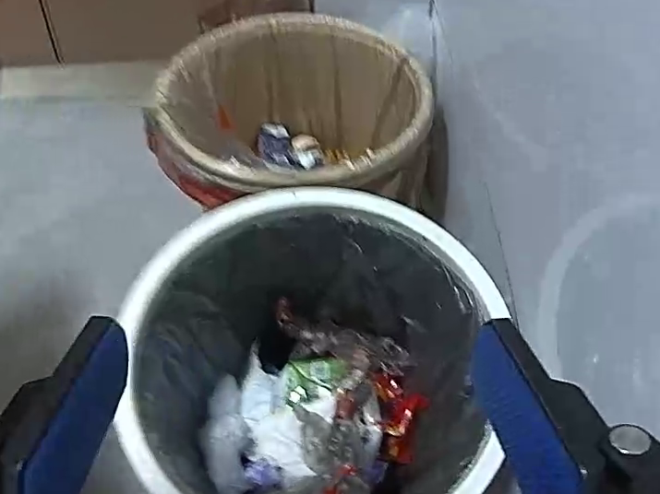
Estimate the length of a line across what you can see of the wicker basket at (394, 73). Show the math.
Actual span ≈ 27.6 cm
Opposite edges: (144, 111), (435, 107)
Apparent span = sqrt((435 - 144)^2 + (111 - 107)^2) = 291 px
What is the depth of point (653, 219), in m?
0.19
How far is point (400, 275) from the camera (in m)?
0.40
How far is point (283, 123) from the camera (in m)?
0.72
